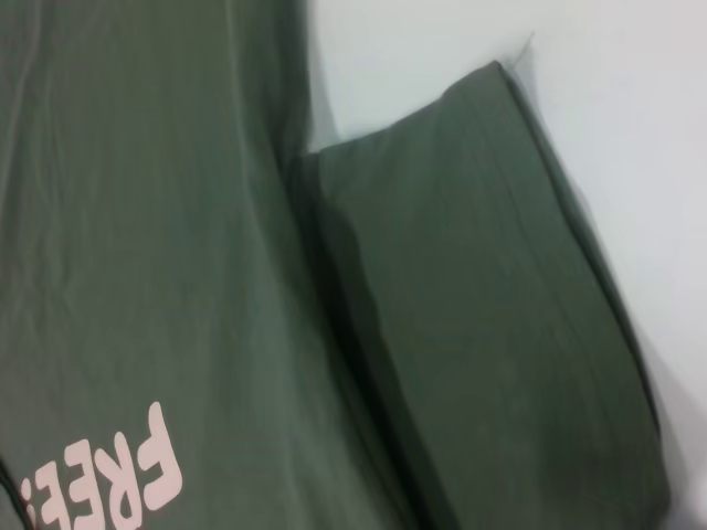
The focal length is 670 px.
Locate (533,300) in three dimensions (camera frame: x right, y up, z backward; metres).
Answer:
(0.053, -0.010, -0.205)

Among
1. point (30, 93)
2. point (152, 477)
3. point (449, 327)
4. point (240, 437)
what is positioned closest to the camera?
point (449, 327)

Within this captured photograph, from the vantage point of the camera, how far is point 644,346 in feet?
0.61

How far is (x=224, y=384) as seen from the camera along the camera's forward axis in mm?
298

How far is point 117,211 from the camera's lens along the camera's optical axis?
0.36 metres

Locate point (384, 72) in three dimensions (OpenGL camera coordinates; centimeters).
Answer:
(0.9, 7.1, -24.5)

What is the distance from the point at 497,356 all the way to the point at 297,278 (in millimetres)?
79

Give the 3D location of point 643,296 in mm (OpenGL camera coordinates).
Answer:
(78, -8, -186)

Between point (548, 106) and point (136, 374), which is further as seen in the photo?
point (136, 374)

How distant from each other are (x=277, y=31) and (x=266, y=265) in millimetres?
95

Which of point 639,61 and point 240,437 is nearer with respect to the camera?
point 639,61

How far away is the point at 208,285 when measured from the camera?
0.31 metres

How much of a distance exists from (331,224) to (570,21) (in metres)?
0.11

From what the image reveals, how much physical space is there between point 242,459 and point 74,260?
17.6cm

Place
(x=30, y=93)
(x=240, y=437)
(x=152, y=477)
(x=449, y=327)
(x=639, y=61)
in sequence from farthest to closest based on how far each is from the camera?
(x=30, y=93) → (x=152, y=477) → (x=240, y=437) → (x=449, y=327) → (x=639, y=61)

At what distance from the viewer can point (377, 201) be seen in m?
0.24

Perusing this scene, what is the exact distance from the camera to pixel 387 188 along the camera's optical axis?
0.787 feet

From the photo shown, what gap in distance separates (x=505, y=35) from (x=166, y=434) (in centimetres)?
23.7

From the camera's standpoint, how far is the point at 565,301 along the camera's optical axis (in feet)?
0.65

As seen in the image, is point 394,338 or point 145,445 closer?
point 394,338

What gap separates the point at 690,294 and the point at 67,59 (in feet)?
1.19

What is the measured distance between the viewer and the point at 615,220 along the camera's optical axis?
191 millimetres

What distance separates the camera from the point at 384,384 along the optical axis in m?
0.24
